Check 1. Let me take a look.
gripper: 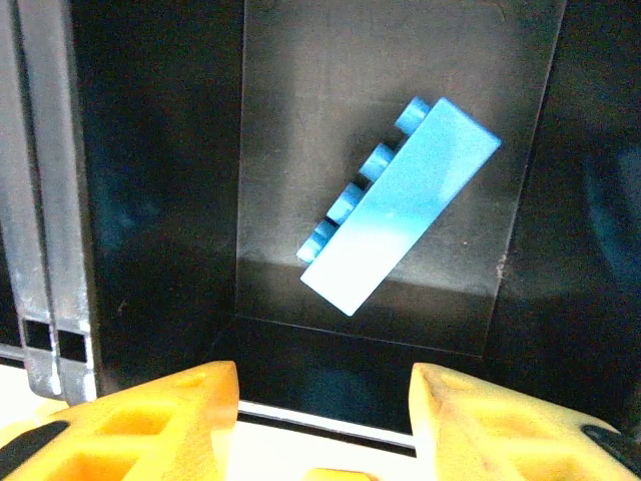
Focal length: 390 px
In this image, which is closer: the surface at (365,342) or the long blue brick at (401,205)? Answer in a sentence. Of the surface at (365,342) and the long blue brick at (401,205), the lower depth value goes to the long blue brick at (401,205).
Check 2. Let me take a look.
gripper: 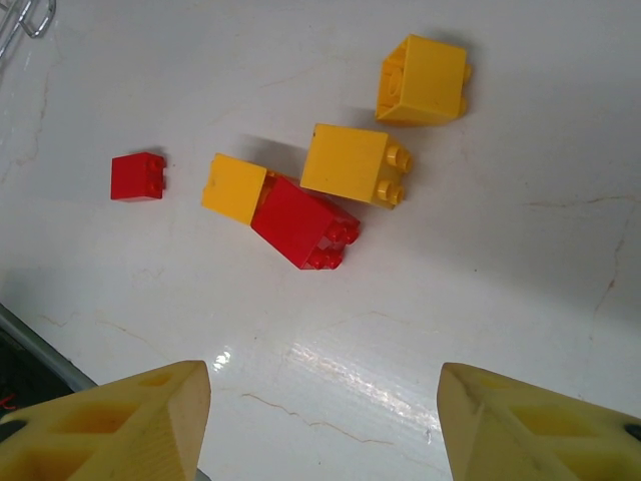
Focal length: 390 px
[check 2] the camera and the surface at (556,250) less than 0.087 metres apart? No.
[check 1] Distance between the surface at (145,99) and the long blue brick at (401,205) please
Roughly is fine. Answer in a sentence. The estimated distance from the long blue brick at (401,205) to the surface at (145,99) is 0.07 metres.
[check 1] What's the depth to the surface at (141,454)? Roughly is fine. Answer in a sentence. The camera is separated from the surface at (141,454) by 0.06 metres.
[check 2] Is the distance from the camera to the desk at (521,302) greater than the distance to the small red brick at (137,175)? No.
